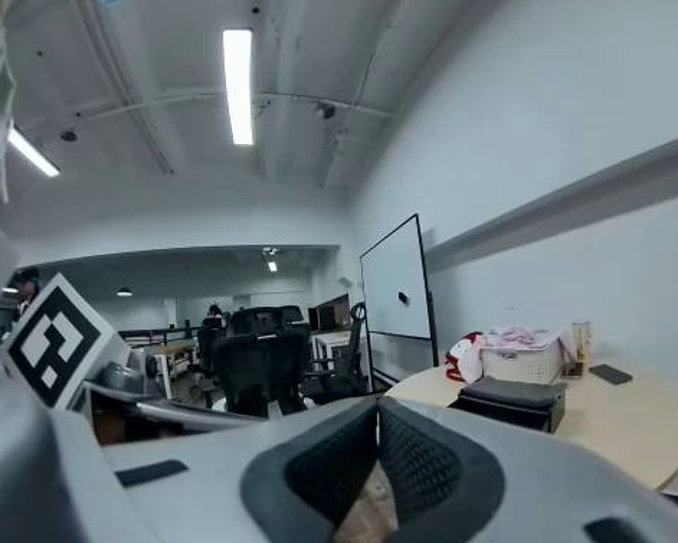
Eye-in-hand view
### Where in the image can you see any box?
column 508, row 401

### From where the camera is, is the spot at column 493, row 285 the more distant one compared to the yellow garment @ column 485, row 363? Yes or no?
Not in the image.

